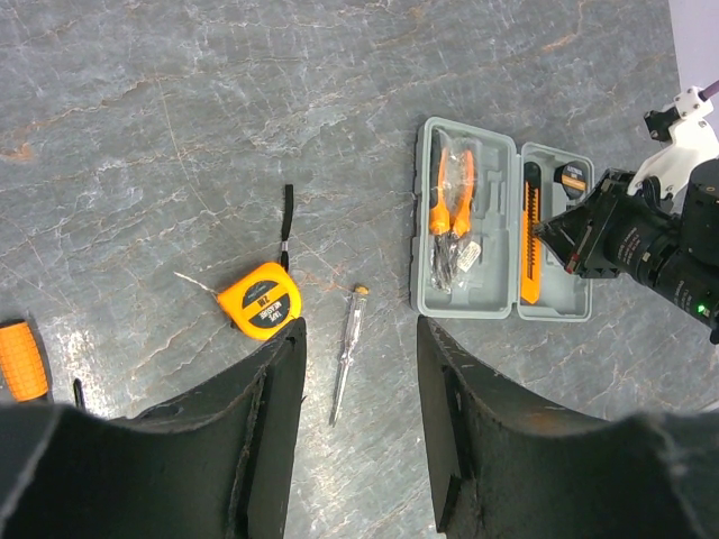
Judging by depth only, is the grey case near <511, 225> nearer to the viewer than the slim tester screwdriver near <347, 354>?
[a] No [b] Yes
[a]
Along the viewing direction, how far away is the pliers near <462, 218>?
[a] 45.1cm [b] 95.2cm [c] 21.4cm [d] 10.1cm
[a]
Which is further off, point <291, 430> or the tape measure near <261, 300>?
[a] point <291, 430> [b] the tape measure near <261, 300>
[b]
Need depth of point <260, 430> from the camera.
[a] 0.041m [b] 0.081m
[b]
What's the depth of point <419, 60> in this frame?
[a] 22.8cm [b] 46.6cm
[b]
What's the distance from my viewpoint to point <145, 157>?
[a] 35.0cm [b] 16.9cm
[a]
